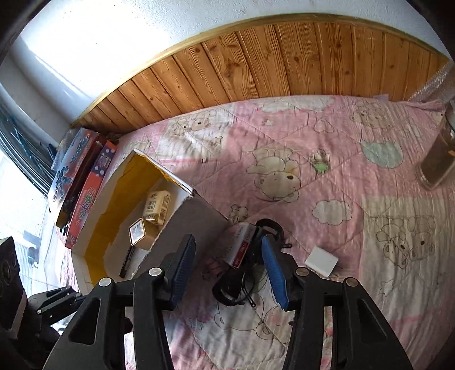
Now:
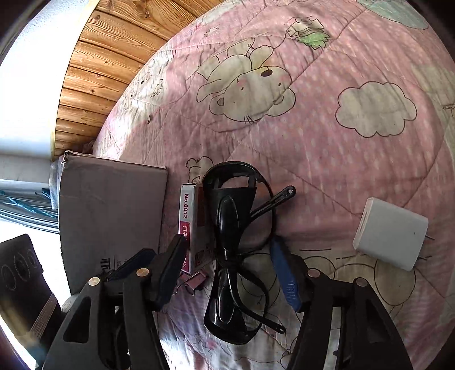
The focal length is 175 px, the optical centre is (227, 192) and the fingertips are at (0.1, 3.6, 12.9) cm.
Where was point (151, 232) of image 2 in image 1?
[201, 234]
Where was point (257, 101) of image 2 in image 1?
[280, 190]
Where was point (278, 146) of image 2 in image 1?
[283, 215]
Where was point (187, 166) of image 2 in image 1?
[232, 207]
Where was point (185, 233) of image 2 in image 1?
[241, 249]
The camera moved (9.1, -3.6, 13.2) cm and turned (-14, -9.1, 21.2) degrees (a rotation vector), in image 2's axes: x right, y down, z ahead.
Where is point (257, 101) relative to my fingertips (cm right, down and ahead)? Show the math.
Same point in image 1: (280, 190)
Lens distortion: large, but it has little effect on this depth
Corrected for the turn = (280, 190) rotated by (14, 9.1, -21.2) degrees = (302, 118)
Parallax in x = 302 - 257 = 45 px
Pixels from centre = 302 - 227 = 75 px
Depth = (focal length · move right - pixels from centre · move ahead) / parallax = (175 · 9.1 - 75 · 13.2) / 45 = (1592.5 - 990) / 45 = 602.5 / 45 = 13.4 cm
Right of the camera ≈ 2.6 cm
Down from the camera ≈ -7.9 cm
From the fingertips = (right, down, depth) - fingertips = (2.6, -7.9, 13.4) - (0.1, 3.6, 12.9) = (2.5, -11.5, 0.5) cm
Would the fingertips close on that exact spot? no
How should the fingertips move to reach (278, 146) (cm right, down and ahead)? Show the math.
Same point in image 1: (283, 215)
Lens distortion: too large to triangulate
Depth ≈ 11.9 cm
Right of the camera ≈ 3.7 cm
Down from the camera ≈ -3.4 cm
From the fingertips = (right, down, depth) - fingertips = (3.7, -3.4, 11.9) - (0.1, 3.6, 12.9) = (3.6, -7.0, -1.0) cm
Would the fingertips close on that exact spot? no
